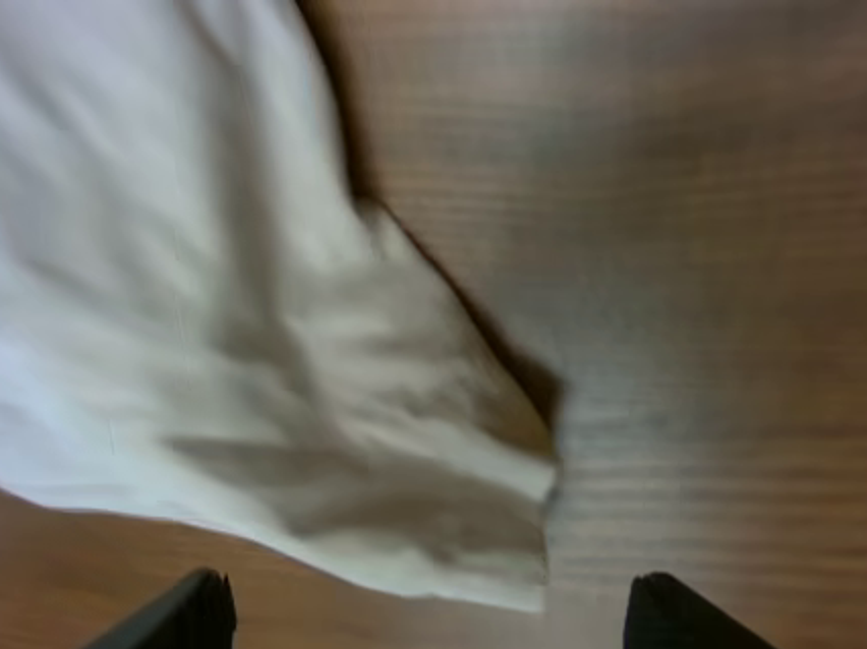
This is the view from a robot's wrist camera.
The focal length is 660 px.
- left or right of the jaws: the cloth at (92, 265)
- left
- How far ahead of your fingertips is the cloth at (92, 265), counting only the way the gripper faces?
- approx. 5.5 inches
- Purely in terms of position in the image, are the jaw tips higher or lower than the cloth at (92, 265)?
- lower
